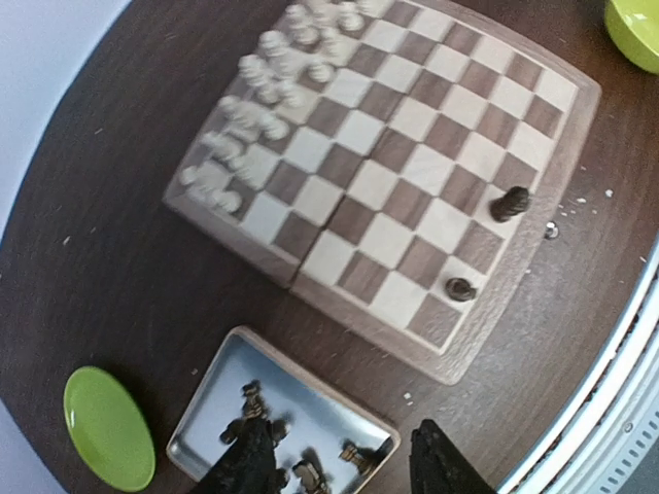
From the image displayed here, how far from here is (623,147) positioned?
23.5 centimetres

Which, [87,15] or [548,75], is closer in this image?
[548,75]

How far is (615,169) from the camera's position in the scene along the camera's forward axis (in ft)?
0.776

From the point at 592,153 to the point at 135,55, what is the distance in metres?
0.513

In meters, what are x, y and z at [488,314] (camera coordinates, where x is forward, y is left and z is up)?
(0.230, -0.107, -0.041)

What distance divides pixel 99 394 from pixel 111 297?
4.59 inches

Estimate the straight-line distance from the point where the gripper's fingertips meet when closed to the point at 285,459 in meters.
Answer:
0.228

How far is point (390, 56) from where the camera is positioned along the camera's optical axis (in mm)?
250

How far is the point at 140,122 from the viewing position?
1.052 ft

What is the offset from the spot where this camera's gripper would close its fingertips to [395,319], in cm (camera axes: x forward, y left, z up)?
(14.8, -3.9, 0.9)

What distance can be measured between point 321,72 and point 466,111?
11.8cm

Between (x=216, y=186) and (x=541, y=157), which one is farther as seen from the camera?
(x=216, y=186)

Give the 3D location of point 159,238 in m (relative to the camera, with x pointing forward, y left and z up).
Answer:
(0.307, 0.175, 0.018)

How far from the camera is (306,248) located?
0.253m

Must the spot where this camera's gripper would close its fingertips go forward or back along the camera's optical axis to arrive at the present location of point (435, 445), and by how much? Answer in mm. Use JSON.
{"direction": "back", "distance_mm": 18}

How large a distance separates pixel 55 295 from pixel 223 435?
11.30 inches

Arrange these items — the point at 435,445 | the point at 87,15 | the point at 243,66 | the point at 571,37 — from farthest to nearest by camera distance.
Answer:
the point at 87,15, the point at 571,37, the point at 243,66, the point at 435,445

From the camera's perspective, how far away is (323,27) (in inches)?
10.27

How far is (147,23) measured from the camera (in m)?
0.334

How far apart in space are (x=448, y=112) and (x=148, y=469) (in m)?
0.446

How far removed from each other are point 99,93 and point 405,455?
0.532 metres

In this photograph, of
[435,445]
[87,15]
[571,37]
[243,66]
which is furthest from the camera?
[87,15]

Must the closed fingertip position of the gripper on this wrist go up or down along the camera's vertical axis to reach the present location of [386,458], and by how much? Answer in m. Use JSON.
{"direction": "down", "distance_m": 0.114}

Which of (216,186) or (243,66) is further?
(216,186)

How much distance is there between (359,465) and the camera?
0.830ft

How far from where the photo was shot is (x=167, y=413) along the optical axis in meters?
0.298

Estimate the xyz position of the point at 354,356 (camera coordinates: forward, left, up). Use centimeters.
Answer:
(27.0, -1.3, -8.0)
